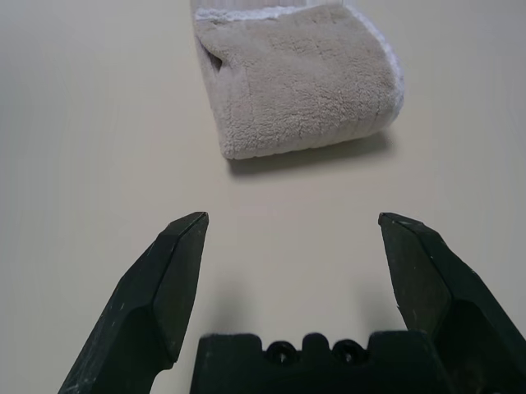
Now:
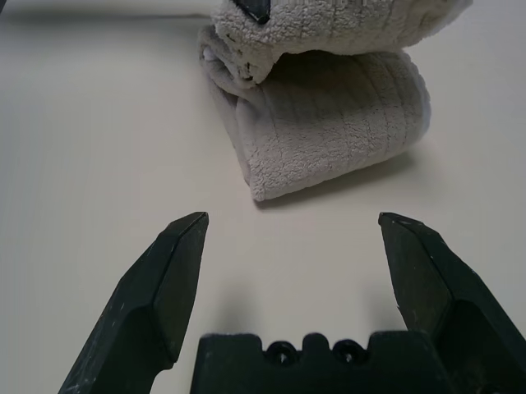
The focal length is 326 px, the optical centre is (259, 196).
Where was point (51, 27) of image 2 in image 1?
out of view
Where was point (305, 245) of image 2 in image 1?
[273, 213]
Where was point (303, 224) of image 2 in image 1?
[274, 193]
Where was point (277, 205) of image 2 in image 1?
[249, 173]
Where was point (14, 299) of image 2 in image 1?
out of view
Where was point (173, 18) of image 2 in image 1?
out of view
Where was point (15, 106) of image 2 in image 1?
out of view
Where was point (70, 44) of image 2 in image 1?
out of view
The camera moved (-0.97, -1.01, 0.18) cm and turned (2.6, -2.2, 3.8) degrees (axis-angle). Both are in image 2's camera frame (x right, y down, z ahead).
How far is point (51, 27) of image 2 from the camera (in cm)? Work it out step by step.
Same point in image 1: out of view, so can't triangulate
Depth by eye ≈ 26.9 cm
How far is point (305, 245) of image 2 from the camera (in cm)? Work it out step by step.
Same point in image 1: (273, 213)
Lens distortion: small
Without the rotation = (273, 213) rotated by (-2.6, 2.2, -3.8) degrees = (287, 227)
Disparity in x = 287 - 305 = -18 px
Pixels from centre = 287 - 259 = 28 px
Depth = (focal length × move right - pixels from centre × move ahead) / disparity = (326 × (-0.97) - 28 × 0.18) / (-18) = (-316.22 - 5.04) / (-18) = -321.26 / (-18) = 17.8 cm
